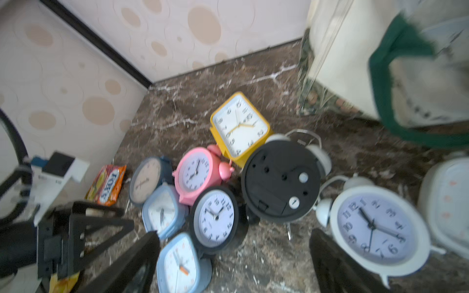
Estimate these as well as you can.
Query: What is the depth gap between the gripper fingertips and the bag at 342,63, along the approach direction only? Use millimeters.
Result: The bag at 342,63 is 163 millimeters ahead.
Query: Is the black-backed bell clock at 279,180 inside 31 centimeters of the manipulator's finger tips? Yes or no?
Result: Yes
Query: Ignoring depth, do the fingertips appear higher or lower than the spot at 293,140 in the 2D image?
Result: The fingertips are lower in the 2D image.
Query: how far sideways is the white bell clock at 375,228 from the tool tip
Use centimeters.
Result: From here, 16.2 centimeters to the right.
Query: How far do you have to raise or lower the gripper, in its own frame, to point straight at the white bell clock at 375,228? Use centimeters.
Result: The gripper should go 7.6 centimeters down.
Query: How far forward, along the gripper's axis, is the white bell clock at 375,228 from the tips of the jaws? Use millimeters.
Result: I'd say 68 millimeters.
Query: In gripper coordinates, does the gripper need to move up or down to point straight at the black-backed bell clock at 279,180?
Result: Move down.
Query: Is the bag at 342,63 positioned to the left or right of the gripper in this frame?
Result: The answer is right.
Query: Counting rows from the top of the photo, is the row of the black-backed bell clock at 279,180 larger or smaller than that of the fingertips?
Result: The row number is smaller for the black-backed bell clock at 279,180.
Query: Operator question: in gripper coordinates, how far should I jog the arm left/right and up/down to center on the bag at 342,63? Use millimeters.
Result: Go 133 millimeters to the right and 81 millimeters up.
